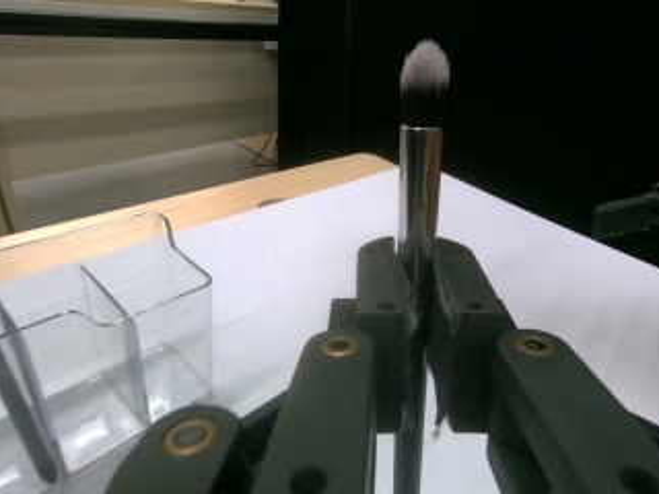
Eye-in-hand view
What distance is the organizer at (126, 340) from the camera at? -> 216mm
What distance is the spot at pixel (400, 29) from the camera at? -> 1243mm
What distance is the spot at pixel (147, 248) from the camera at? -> 265mm
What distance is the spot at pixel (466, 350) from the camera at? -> 75mm
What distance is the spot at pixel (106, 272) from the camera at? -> 255mm
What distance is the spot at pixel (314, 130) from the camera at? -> 1527mm
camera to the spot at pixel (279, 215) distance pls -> 486mm
